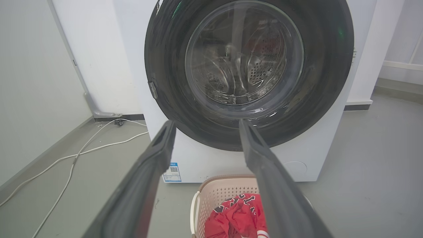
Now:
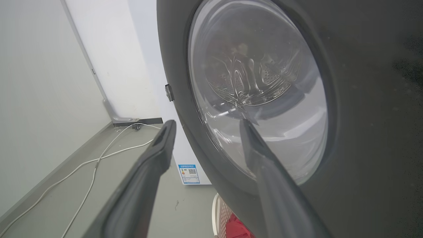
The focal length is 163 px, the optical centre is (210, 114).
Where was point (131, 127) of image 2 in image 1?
[113, 122]
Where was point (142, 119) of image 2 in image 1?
[125, 115]
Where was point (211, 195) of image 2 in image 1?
[190, 194]
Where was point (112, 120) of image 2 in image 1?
[93, 114]
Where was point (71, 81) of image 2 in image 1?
[49, 72]
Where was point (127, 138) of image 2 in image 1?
[109, 134]
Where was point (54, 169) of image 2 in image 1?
[28, 164]
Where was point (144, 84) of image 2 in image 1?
[129, 79]
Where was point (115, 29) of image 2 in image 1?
[100, 20]
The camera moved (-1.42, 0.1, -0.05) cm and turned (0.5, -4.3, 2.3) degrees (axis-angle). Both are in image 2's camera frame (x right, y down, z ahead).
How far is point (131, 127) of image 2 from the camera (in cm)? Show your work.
Same point in image 1: (113, 122)
Lens distortion: small
With the camera's turn undone = (113, 122) rotated by (-0.5, 4.3, -2.3) degrees = (129, 127)
Disparity in x = 129 - 131 = -2 px, too small to triangulate
Estimated depth ≈ 127.9 cm
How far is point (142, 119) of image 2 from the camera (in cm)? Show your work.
Same point in image 1: (125, 115)
Lens distortion: small
With the camera's turn undone = (125, 115) rotated by (-0.5, 4.3, -2.3) degrees = (140, 119)
Disparity in x = 140 - 142 = -2 px, too small to triangulate
Estimated depth ≈ 127.1 cm
